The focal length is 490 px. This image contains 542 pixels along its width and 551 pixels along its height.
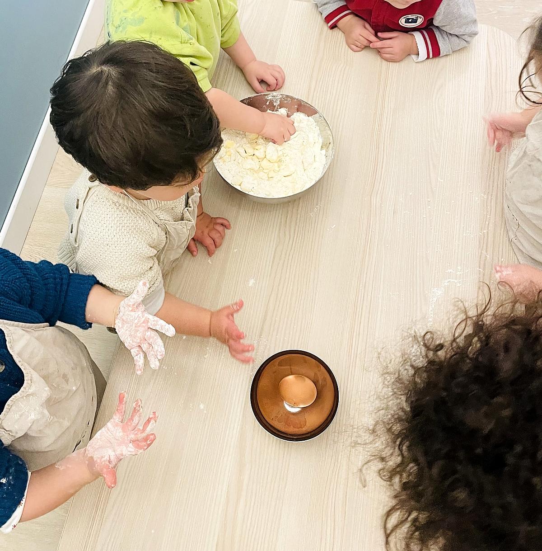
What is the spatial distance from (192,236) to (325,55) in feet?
1.59

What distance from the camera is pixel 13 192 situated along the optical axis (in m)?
1.54

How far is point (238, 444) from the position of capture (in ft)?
2.36

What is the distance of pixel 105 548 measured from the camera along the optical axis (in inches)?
26.2

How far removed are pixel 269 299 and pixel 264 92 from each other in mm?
423

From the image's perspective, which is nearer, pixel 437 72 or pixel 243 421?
pixel 243 421

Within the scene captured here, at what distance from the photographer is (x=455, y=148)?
0.91 metres

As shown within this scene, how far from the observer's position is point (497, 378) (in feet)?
1.87

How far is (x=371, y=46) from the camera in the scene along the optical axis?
997mm

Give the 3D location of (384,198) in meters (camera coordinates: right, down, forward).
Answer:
(0.21, -0.14, 0.88)

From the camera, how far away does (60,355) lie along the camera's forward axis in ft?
2.48

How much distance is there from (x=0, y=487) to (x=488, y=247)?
82 centimetres

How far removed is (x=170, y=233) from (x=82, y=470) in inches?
15.3

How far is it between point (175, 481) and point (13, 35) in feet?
4.63

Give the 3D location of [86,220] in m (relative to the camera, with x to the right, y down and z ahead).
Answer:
(-0.29, -0.09, 0.77)

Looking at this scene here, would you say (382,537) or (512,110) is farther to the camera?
(512,110)

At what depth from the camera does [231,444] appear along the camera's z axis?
0.72 metres

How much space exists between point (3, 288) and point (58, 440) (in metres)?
0.26

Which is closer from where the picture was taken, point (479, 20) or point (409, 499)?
point (409, 499)

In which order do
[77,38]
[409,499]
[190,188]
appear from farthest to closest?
[77,38] > [190,188] > [409,499]

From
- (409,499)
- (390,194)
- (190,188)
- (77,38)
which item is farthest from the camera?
(77,38)

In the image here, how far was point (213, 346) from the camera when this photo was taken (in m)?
0.78

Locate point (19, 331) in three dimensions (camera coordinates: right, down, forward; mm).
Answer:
(-347, 77, 673)
